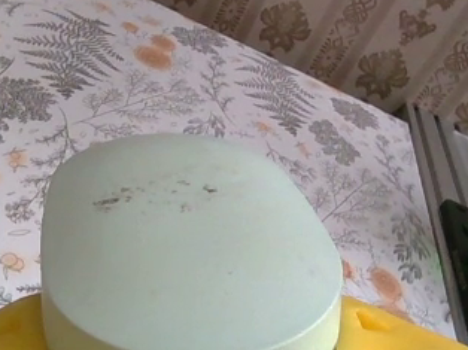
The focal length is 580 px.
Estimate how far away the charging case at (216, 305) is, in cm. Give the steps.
True span ≈ 3.4 cm
Opposite edges: (42, 305), (339, 305)
Apparent span = 339 - 42 = 297 px
Depth = focal length · true span / apparent span = 580 · 3.4 / 297 = 6.6 cm
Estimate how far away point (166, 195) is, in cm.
7.9
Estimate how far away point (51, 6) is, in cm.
59.8
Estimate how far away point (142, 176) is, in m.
0.082
